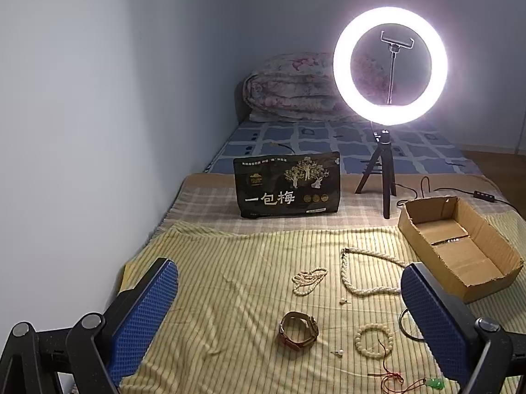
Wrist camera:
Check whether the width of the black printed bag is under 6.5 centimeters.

No.

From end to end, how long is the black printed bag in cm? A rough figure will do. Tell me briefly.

About 24 centimeters.

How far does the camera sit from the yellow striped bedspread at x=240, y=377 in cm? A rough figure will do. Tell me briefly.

Somewhere near 32 centimeters.

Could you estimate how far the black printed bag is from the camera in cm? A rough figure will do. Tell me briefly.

Depth: 64 centimeters.

